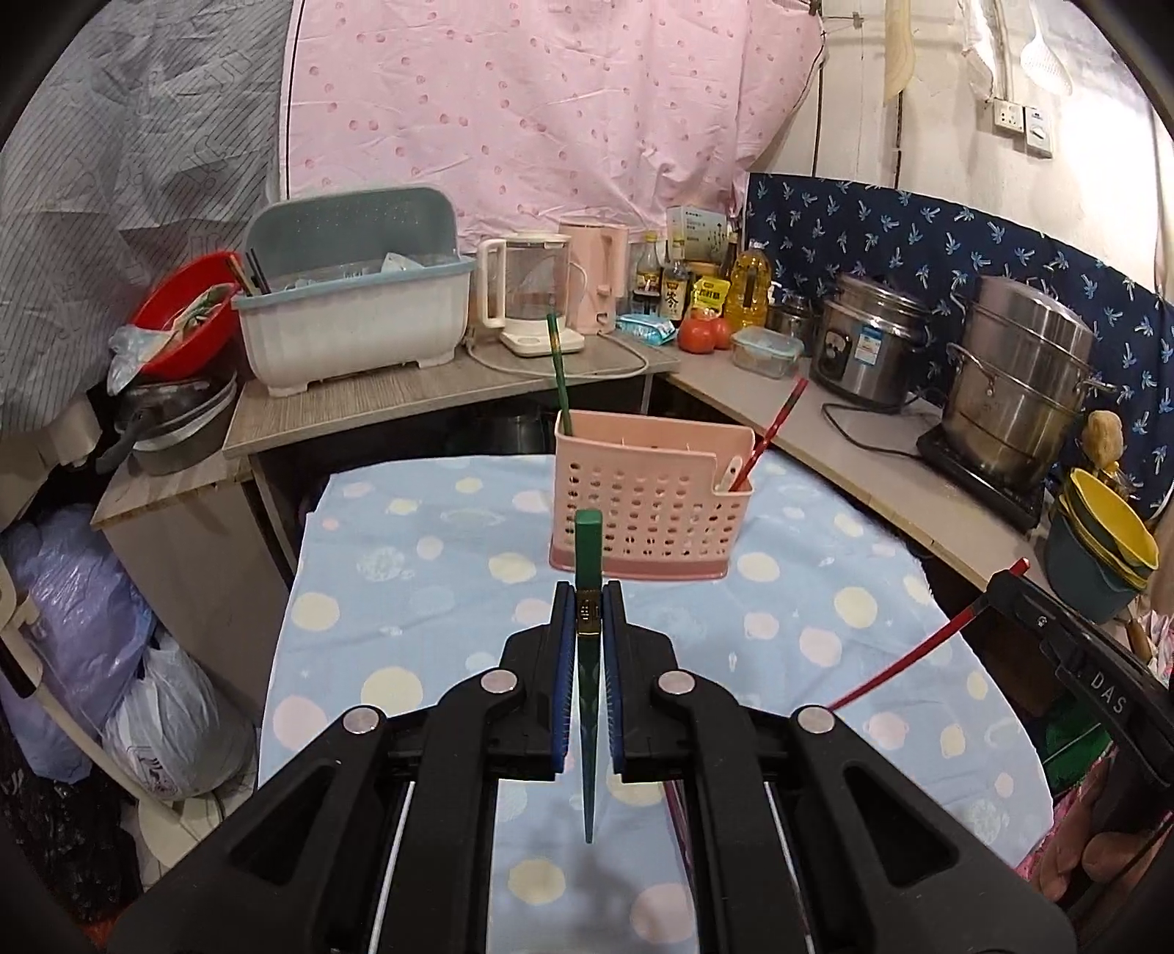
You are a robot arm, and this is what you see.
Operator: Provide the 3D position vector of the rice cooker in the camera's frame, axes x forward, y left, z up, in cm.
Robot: 76.3, -57.6, 26.5
